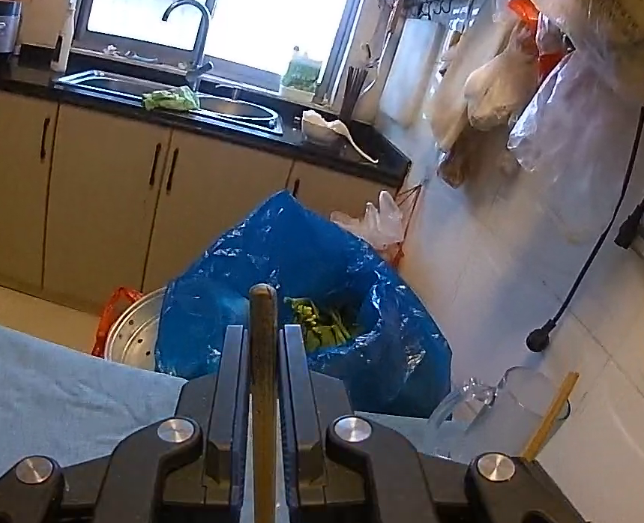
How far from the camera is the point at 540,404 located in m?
0.387

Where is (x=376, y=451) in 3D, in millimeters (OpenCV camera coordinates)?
(10, 33, 76)

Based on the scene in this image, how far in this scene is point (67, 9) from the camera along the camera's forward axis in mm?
1419

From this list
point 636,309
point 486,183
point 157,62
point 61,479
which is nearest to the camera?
point 61,479

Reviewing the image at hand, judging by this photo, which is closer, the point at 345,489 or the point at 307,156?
the point at 345,489

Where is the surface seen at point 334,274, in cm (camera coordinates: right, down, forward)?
(2.1, 2.2, 76.8)

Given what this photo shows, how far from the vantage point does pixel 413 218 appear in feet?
4.103

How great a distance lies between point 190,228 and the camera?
4.486 feet

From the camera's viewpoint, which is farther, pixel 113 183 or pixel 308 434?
pixel 113 183

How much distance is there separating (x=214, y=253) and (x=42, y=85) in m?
0.966

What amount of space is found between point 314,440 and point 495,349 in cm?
76.6

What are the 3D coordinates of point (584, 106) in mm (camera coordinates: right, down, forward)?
(372, -202, 541)

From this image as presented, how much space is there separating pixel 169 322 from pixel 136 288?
35.85 inches

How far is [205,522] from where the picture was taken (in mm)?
67

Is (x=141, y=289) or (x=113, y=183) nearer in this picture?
(x=113, y=183)

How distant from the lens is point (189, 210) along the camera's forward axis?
1342 mm

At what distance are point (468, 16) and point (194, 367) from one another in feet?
3.483

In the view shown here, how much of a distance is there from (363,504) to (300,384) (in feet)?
0.105

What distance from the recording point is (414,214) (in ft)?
4.083

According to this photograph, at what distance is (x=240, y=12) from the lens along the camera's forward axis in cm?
166.4

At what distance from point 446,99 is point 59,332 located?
1.358 meters

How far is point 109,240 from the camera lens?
1.360 m

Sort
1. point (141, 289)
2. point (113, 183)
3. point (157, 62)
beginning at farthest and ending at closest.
1. point (157, 62)
2. point (141, 289)
3. point (113, 183)
